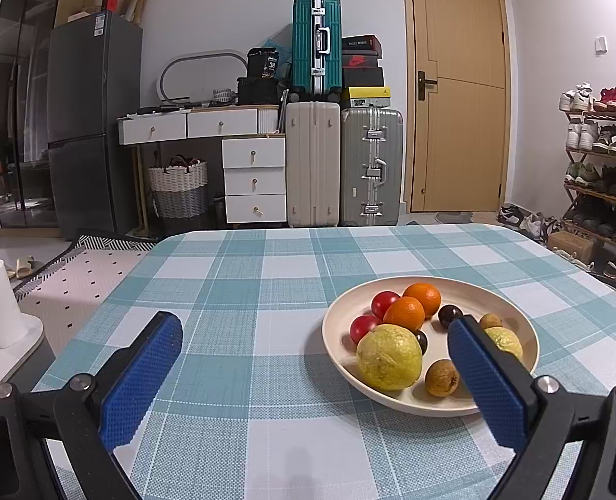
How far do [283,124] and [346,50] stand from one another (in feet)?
2.59

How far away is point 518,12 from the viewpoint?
2136mm

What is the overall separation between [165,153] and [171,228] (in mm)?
645

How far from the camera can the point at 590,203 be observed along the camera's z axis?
1561mm

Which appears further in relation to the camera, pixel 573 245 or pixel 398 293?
pixel 573 245

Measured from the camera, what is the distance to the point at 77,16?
1466 mm

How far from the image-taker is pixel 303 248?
60.6 cm

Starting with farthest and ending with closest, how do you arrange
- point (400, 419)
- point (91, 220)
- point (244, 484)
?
point (91, 220), point (400, 419), point (244, 484)

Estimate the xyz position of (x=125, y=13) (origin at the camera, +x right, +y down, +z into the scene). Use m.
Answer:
(-1.609, -1.973, 1.832)

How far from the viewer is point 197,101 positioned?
2.17 m

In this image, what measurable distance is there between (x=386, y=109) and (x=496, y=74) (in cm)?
167.4

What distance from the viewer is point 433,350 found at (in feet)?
1.05

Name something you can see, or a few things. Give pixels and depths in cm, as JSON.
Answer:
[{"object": "cream plate", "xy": [339, 312], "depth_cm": 36.1}, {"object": "table", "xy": [240, 291], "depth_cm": 45.1}, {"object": "large yellow-green fruit", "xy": [389, 357], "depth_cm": 24.6}]

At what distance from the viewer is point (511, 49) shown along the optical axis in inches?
93.11

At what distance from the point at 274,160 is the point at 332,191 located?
457 millimetres

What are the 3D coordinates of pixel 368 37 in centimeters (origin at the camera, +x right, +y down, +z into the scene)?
(44.8, -158.6, 197.7)

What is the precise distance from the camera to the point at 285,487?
17.9 cm

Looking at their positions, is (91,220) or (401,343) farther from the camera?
(91,220)
